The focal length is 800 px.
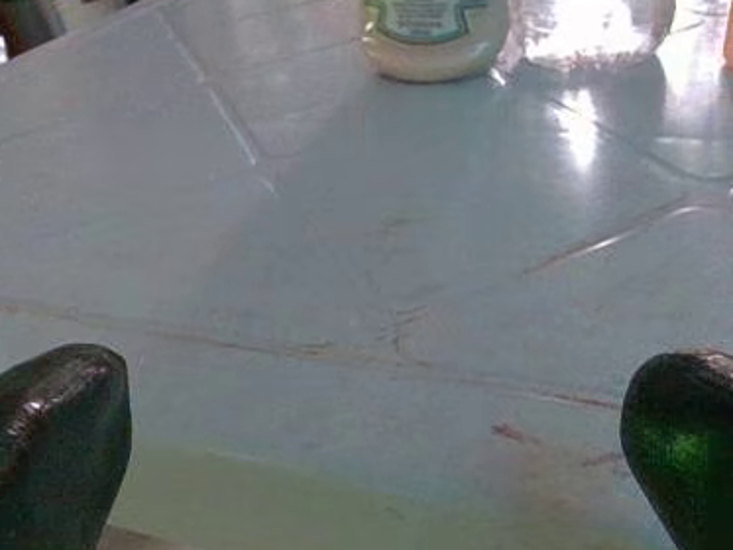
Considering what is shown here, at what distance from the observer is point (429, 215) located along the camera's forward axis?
237mm

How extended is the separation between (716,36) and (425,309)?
227 mm

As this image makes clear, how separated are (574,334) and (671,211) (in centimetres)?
6.5

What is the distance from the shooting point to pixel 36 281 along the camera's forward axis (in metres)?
0.228

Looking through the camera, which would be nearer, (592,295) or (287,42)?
(592,295)

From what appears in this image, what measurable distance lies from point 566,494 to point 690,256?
88 millimetres

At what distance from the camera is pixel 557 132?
0.922 feet

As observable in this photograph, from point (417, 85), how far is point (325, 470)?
0.220 m

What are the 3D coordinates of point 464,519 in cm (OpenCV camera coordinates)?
(1.8, 4.4, 14.1)

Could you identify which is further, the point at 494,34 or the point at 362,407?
the point at 494,34

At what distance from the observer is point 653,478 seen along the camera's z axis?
0.094m

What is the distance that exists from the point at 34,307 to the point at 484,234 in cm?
12.5

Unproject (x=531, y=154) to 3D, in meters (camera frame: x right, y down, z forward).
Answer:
(0.054, -0.039, 0.267)

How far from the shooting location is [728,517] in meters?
0.080

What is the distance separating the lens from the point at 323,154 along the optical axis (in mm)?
286

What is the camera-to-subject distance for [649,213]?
0.735 feet

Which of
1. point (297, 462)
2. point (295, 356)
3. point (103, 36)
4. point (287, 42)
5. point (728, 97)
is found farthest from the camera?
point (103, 36)

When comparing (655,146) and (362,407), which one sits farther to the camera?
(655,146)

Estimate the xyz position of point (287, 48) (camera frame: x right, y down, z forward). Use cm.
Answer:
(-3.9, -11.3, 40.9)

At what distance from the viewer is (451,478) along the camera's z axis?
0.483 feet

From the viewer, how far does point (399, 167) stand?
0.883ft

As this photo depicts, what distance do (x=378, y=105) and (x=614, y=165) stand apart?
0.106 meters

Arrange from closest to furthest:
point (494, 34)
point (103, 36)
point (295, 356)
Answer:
point (295, 356) < point (494, 34) < point (103, 36)
